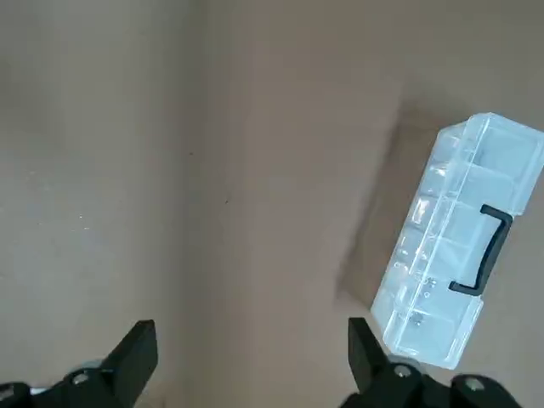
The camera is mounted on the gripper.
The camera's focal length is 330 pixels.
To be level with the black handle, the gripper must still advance 301mm.
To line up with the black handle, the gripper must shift right.
